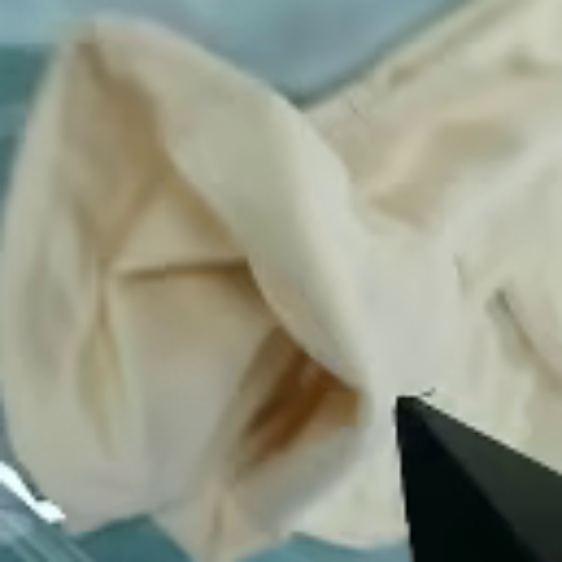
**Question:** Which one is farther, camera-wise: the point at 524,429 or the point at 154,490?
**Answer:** The point at 524,429

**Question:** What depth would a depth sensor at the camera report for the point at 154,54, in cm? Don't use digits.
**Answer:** Twenty-seven centimetres

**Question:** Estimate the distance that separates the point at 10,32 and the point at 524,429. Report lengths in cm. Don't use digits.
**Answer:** Thirty-three centimetres

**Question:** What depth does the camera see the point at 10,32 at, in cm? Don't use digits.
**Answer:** Twenty-five centimetres

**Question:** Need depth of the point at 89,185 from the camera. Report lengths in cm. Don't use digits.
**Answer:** Twenty-eight centimetres

